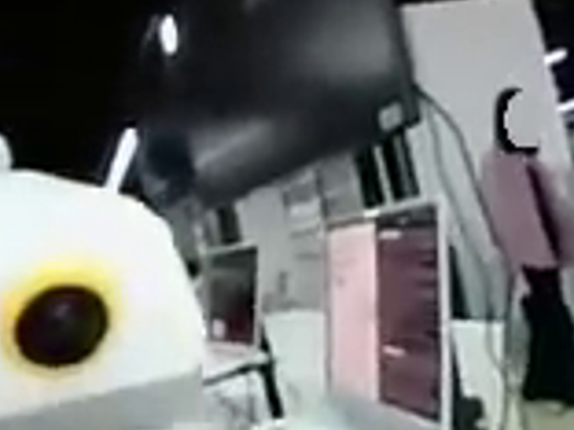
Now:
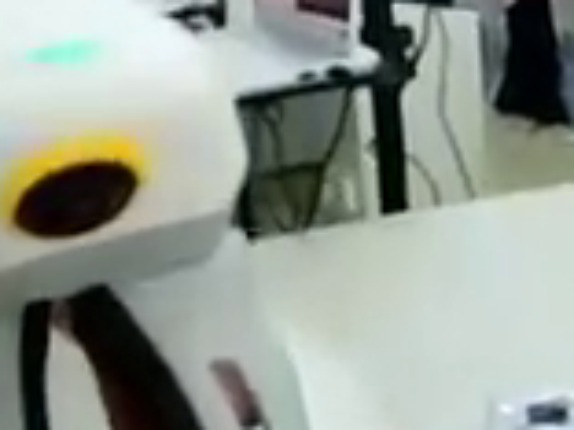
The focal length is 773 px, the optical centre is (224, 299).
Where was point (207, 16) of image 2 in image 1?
[260, 374]
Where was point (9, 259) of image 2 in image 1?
moved
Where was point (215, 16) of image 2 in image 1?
[267, 373]
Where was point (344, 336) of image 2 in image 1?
out of view
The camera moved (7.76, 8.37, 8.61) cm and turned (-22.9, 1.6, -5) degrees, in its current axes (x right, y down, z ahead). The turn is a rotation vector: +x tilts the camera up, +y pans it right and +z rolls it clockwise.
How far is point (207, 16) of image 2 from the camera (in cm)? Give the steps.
Same point in image 1: (260, 374)
Lens distortion: too large to triangulate
Depth: about 148.0 cm
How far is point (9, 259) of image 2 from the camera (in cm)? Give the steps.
Same point in image 1: it moved, so can't triangulate
Depth: about 13.6 cm
